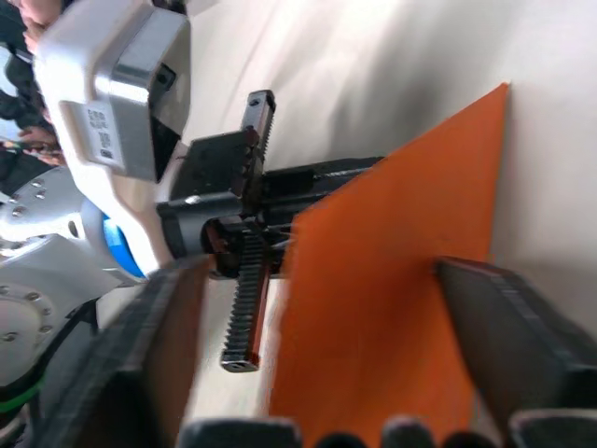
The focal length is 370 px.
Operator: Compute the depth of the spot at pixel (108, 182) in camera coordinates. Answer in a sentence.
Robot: In this image, the depth of the spot at pixel (108, 182) is roughly 11.4 centimeters.
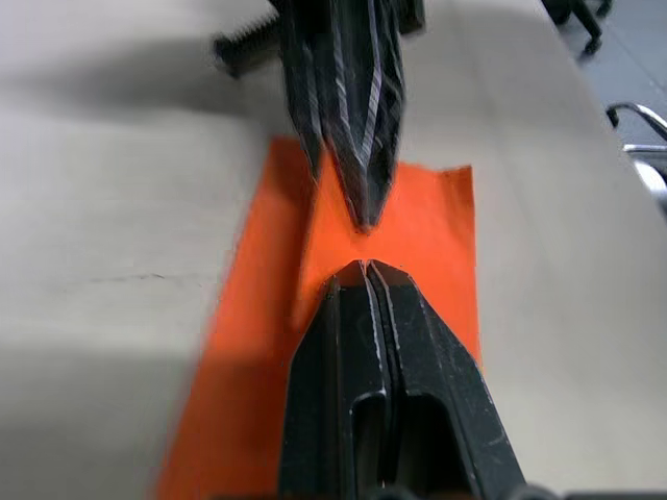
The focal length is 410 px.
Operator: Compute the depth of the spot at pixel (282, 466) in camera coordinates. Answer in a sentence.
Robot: In this image, the depth of the spot at pixel (282, 466) is roughly 5.3 centimeters.
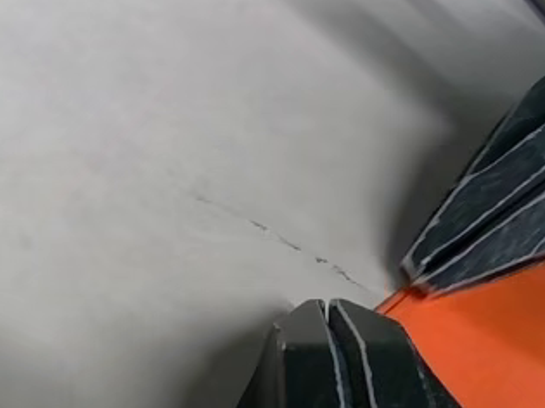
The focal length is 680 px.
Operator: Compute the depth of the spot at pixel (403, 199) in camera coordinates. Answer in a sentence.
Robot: In this image, the depth of the spot at pixel (403, 199) is roughly 12.8 centimeters.
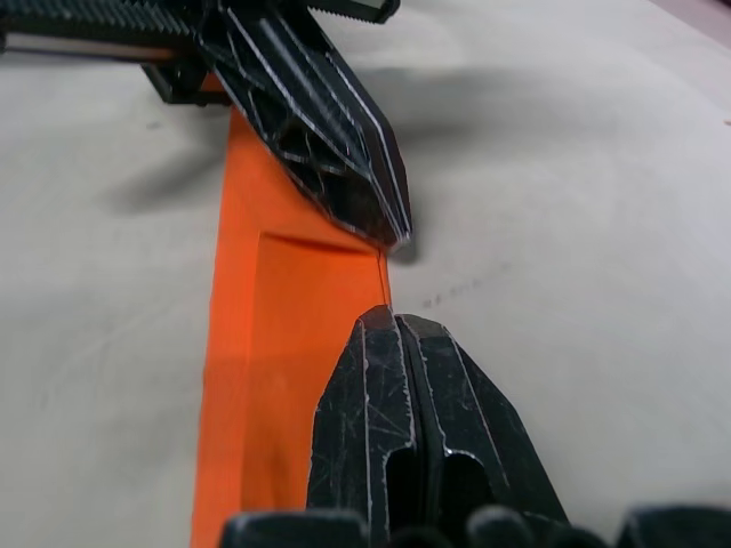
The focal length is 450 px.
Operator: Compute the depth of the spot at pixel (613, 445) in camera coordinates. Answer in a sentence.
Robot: In this image, the depth of the spot at pixel (613, 445) is roughly 9.0 centimeters.
